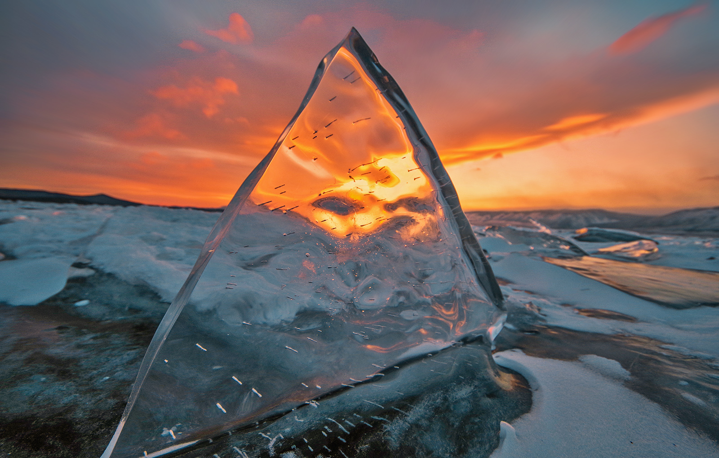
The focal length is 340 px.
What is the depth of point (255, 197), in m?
0.589
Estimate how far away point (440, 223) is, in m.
0.658
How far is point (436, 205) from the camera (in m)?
0.655
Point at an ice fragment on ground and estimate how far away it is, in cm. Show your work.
Position in the image: (607, 235)
Endpoints: (574, 233), (650, 238)
Size in pixels = √((650 - 574)² + (238 - 233)²) = 76 px
Actual size ≈ 50.0 cm
Distance from the camera = focal length · actual size / size in pixels = 340 · 50.0 / 76 = 223.7 cm
